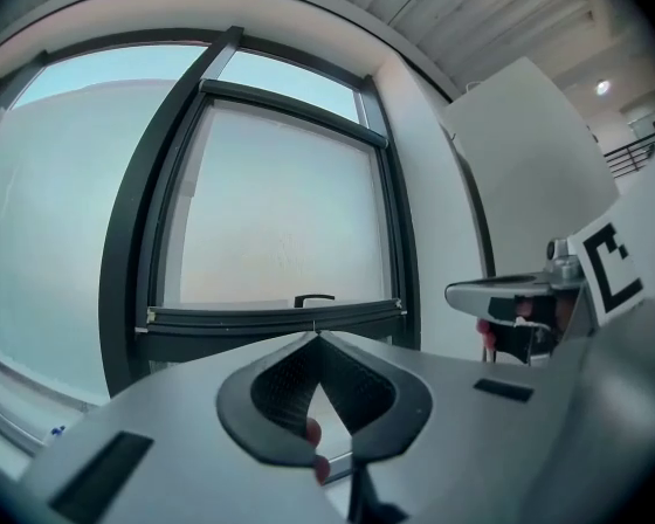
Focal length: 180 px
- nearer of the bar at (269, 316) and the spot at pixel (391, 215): the bar at (269, 316)
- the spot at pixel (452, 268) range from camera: 54.9 centimeters
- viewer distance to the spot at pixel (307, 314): 50.1 centimeters
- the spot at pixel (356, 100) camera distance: 90.9 centimeters
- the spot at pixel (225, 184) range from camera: 47.0 centimeters
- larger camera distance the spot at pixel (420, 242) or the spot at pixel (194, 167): the spot at pixel (420, 242)
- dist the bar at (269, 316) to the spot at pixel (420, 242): 61.5 centimeters
